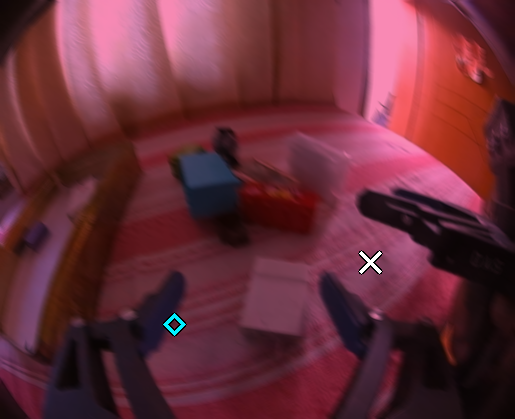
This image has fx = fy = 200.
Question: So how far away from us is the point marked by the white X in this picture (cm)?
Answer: 14 centimeters

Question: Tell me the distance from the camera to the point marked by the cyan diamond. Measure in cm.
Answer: 11 centimeters

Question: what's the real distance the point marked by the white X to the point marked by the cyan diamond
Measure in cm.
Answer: 16 centimeters

